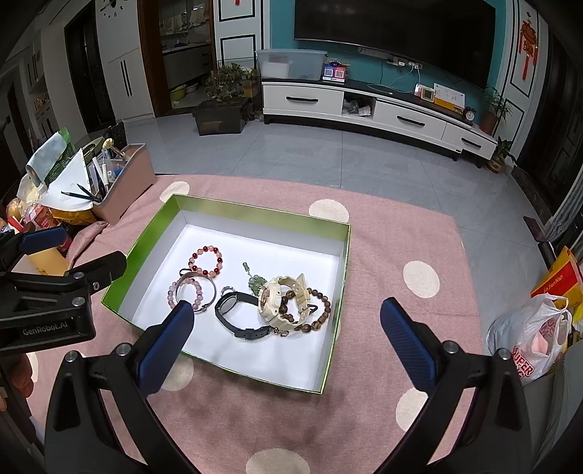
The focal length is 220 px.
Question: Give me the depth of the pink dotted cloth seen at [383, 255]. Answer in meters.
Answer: ~0.34 meters

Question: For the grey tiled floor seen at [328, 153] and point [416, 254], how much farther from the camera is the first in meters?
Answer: ~1.05 meters

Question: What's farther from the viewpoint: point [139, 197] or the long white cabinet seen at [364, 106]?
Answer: the long white cabinet seen at [364, 106]

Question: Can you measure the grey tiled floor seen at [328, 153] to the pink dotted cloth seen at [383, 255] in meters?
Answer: ~1.20 meters

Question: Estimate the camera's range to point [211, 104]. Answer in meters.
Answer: ~1.48 meters

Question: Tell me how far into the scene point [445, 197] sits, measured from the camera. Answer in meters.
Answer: ~1.17 meters

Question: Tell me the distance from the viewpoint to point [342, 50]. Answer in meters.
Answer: ~1.29 meters

